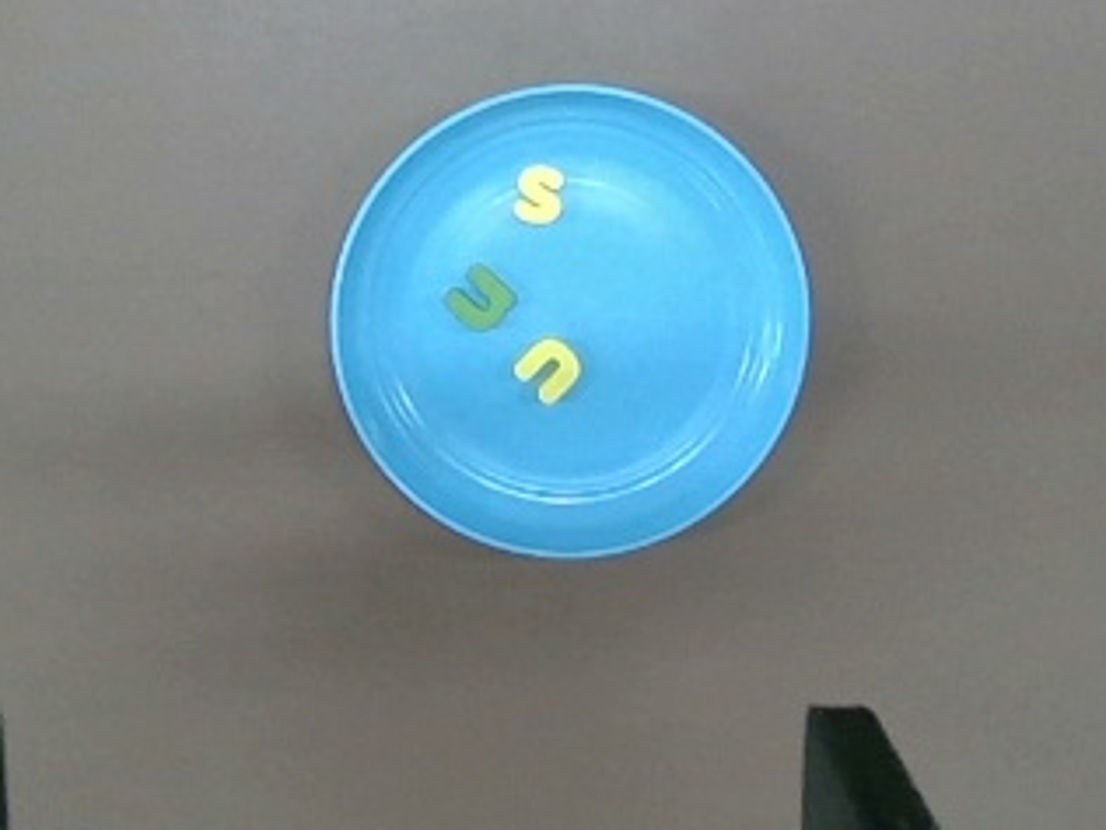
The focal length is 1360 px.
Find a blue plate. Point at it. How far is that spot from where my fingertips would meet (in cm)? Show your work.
Where the fingertips would meet: pixel (408, 738), depth ≈ 16.4 cm
Blue plate: pixel (572, 288), depth ≈ 57.7 cm
Forward = object depth - fingertip depth = 57.7 - 16.4 = 41.3 cm
Right of the fingertips ≈ 4.4 cm
Down from the fingertips ≈ -3.6 cm
Straight-line distance = √(forward² + right² + down²) = √(41.3² + 4.4² + (-3.6)²) = 41.7 cm
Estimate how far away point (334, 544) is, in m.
0.591
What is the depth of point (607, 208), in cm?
57.4
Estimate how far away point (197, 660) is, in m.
0.595
